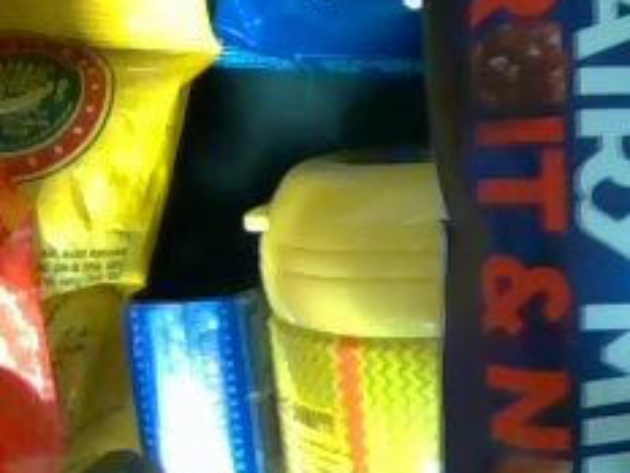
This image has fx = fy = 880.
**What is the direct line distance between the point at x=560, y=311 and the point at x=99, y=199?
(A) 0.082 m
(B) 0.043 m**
A

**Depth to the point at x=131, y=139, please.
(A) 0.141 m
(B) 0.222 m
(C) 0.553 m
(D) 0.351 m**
A

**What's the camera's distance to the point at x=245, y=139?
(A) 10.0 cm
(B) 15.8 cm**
B

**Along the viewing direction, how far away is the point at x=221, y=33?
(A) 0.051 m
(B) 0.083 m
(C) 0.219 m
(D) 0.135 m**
D

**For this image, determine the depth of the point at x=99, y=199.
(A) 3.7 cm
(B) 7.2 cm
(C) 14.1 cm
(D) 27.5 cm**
C

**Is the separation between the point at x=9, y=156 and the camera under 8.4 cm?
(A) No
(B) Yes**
A

